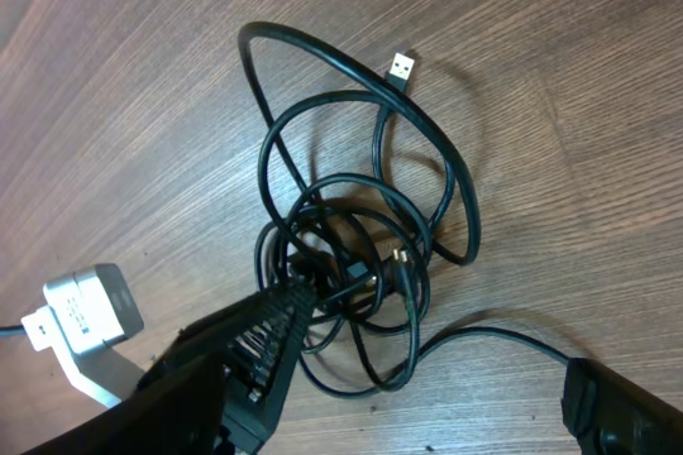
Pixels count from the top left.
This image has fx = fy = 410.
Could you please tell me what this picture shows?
It shows a tangle of black cables on a brown wood-grain surface, with black gripper fingers at the bottom of the view.
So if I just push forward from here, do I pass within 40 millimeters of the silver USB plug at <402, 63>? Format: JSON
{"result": false}
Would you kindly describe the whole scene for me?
A loose tangle of black cables lies on a brown wood-grain surface, with a metal USB plug sticking out at the top. Dark gripper fingers reach in from the bottom and the lower right. At the left is a silver and grey device on a white bracket.
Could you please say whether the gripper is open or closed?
The gripper is open.
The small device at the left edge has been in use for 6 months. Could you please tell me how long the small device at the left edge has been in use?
6 months
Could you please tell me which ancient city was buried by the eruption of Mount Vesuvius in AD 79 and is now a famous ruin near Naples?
Pompeii
